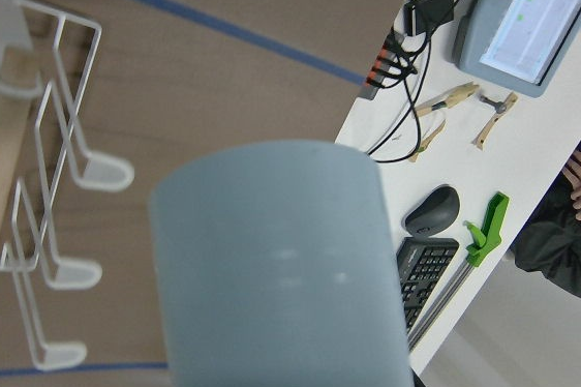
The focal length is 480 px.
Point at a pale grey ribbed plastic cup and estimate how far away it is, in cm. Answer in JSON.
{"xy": [281, 299], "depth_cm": 11.0}
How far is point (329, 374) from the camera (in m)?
0.109
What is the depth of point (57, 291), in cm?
45.6
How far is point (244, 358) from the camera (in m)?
0.110
